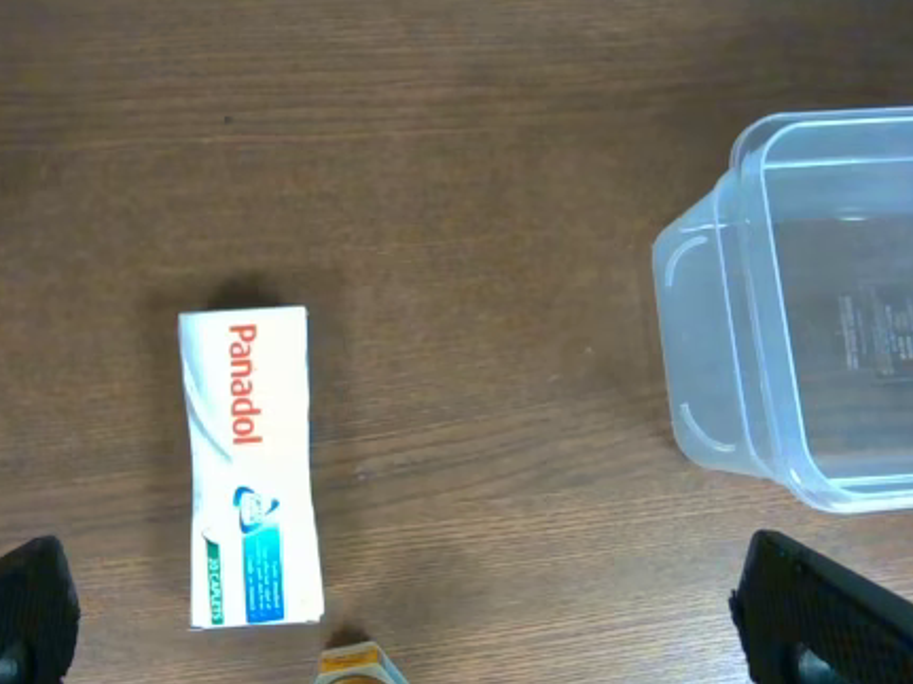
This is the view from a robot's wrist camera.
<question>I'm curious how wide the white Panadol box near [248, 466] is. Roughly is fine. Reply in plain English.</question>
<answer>The width across the white Panadol box near [248, 466] works out to 5 cm.</answer>
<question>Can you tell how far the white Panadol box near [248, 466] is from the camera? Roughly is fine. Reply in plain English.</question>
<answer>The white Panadol box near [248, 466] appears at a camera distance of 26 cm.</answer>
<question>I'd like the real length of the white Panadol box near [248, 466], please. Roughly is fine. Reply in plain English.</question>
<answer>Taking its longest dimension, the white Panadol box near [248, 466] measures about 12 cm.</answer>
